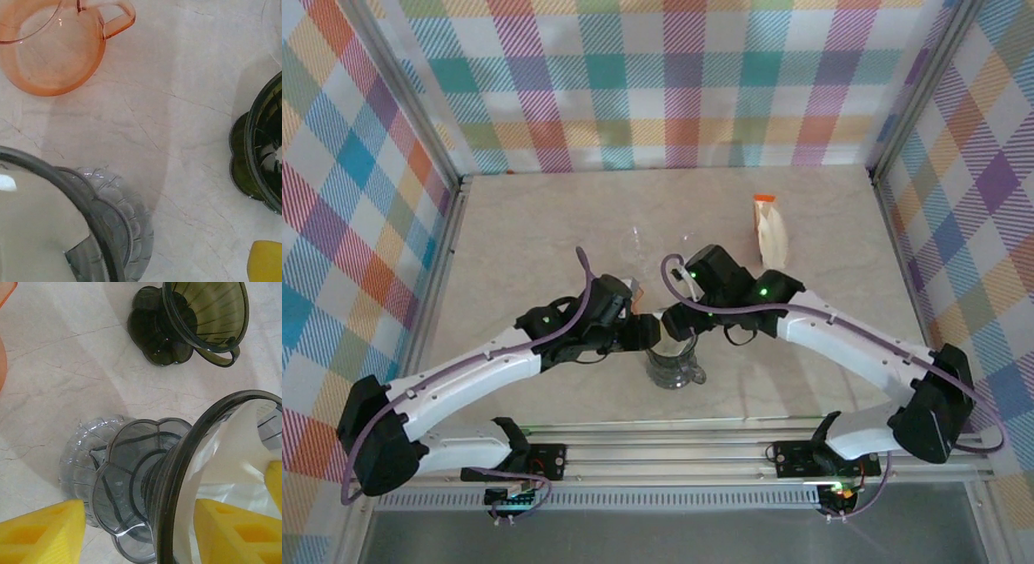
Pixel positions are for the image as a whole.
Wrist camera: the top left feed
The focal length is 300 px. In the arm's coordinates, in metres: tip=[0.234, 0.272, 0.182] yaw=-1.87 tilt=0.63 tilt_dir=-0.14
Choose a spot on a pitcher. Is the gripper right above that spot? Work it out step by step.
Pitcher: pixel (41, 38)
Spot straight below the gripper: (122, 258)
Gap right in the image: about -0.066 m
Gap up in the image: about 0.128 m
Image right, in the arm's axes = (cos(yaw), sin(yaw)) = (cos(-1.87), sin(-1.87)) = (-0.295, -0.956)
Image up, in the arm's axes = (-sin(yaw), cos(yaw)) = (0.956, -0.295)
Move = gap right * image right + gap up * image up = -0.066 * (-0.295, -0.956) + 0.128 * (0.956, -0.295) = (0.142, 0.025) m
Goal = tip + move = (0.234, 0.272) + (0.142, 0.025) = (0.376, 0.297) m
Length of the move = sqrt(0.142^2 + 0.025^2) = 0.144 m
Lined up (within 0.02 m)? 0.144 >= 0.02, so no
